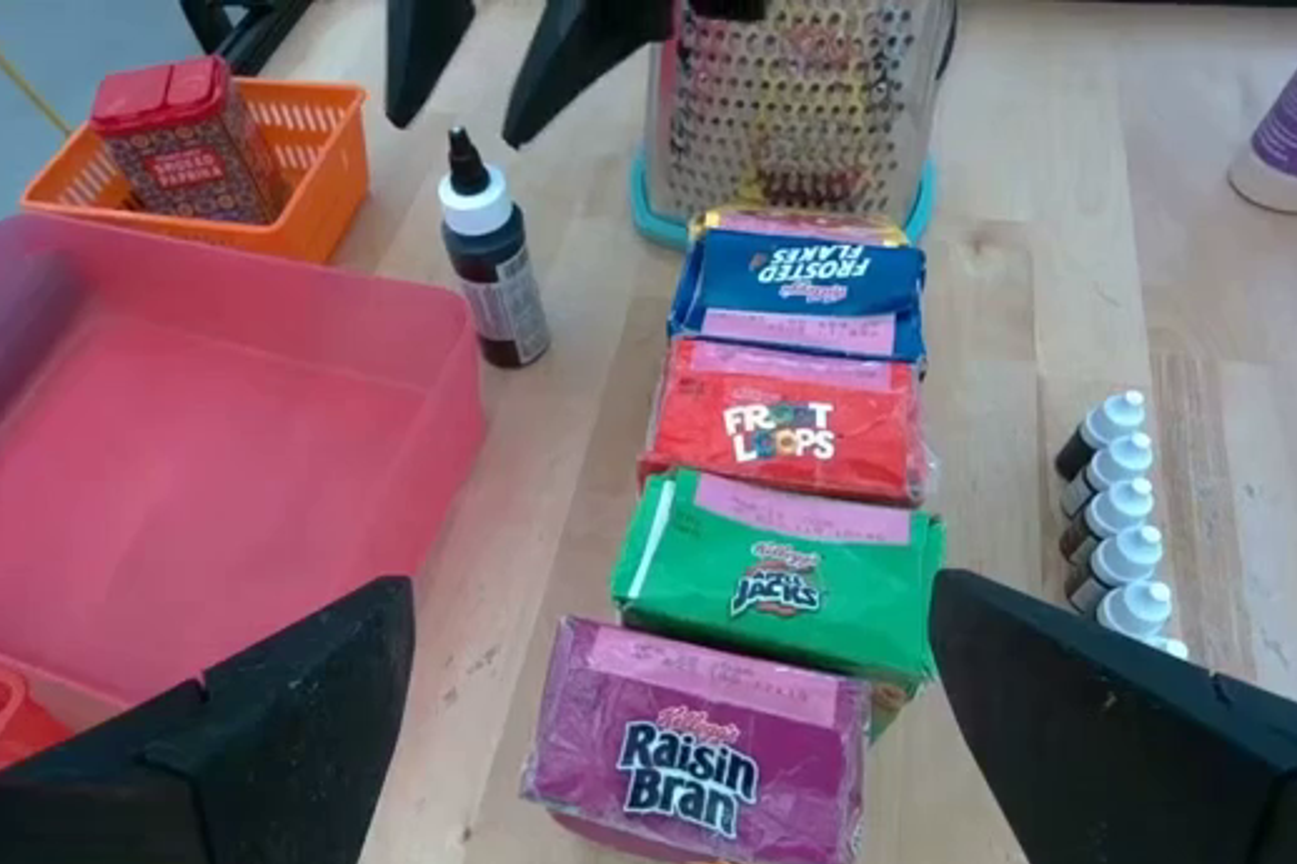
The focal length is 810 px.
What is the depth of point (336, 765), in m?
0.08
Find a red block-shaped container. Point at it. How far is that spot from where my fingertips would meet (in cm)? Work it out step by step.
Where the fingertips would meet: at (668, 600), depth ≈ 11.0 cm
Red block-shaped container: at (169, 131), depth ≈ 39.4 cm
Ahead = object depth - fingertip depth = 39.4 - 11.0 = 28.4 cm
Right of the fingertips ≈ -21.8 cm
Down from the fingertips ≈ -17.9 cm
Straight-line distance = sqrt(ahead^2 + right^2 + down^2) = sqrt(28.4^2 + (-21.8)^2 + (-17.9)^2) = 40.0 cm
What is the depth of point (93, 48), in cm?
216.2
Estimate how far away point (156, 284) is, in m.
0.39
